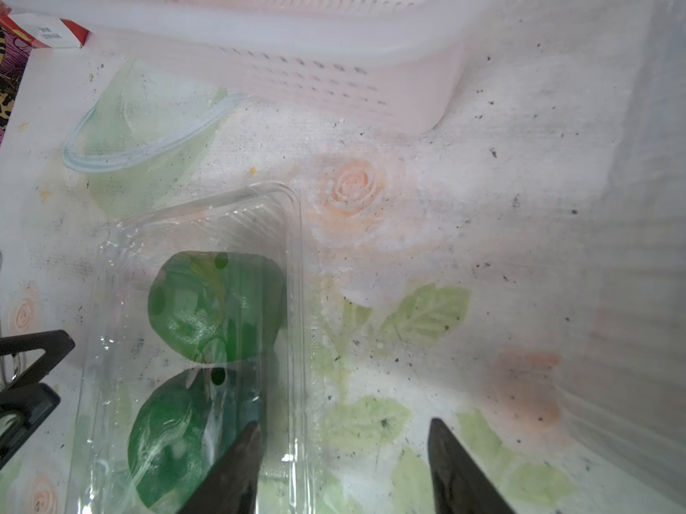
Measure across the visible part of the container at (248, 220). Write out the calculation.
Physical span: about 19.5 cm
Edges: (185, 204), (188, 491)
Apparent span = sqrt((188 - 185)^2 + (491 - 204)^2) = 287 px
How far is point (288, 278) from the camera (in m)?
0.201
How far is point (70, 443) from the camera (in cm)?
25.1
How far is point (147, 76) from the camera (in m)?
0.304
